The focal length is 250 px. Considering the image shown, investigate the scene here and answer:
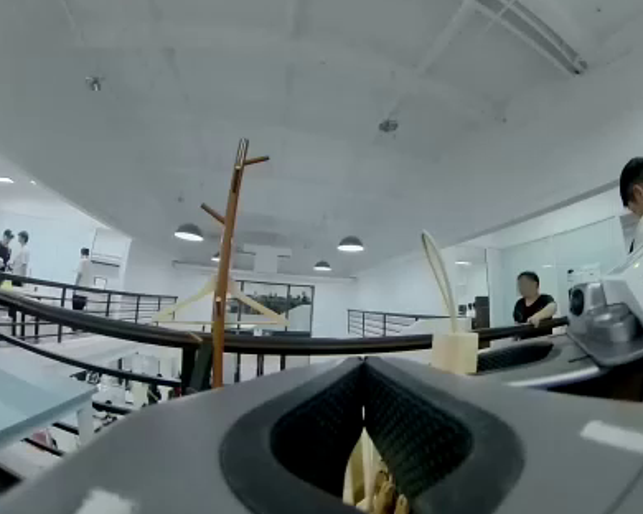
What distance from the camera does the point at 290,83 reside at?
2.563 metres

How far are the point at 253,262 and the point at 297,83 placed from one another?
4930mm

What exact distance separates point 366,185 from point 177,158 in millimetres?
3421

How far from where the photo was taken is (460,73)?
2040mm

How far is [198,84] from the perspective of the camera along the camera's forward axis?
101.34 inches

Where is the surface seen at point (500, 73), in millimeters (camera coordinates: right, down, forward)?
(1886, -2026, 1864)

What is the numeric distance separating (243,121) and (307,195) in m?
2.167

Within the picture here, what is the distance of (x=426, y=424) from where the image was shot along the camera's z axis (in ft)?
0.219

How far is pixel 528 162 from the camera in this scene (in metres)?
2.221

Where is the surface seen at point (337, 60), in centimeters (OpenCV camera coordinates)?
(9.5, -207.8, 219.4)

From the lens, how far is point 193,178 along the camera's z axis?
438.8cm

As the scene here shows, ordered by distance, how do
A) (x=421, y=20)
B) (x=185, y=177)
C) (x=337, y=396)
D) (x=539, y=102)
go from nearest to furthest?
(x=337, y=396), (x=421, y=20), (x=539, y=102), (x=185, y=177)

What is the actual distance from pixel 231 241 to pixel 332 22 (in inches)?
93.39

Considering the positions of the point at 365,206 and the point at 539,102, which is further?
the point at 365,206

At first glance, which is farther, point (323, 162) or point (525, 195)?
point (323, 162)

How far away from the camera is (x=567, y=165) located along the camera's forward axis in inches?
69.07

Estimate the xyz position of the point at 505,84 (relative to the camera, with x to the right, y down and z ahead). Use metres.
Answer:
(2.052, -2.001, 1.992)

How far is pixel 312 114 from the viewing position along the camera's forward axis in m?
3.047

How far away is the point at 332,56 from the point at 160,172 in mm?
3572

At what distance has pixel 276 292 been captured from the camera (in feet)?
22.602

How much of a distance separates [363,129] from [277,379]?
368.7cm

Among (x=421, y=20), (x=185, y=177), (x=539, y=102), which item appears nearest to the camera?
(x=421, y=20)

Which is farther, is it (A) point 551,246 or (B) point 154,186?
(B) point 154,186
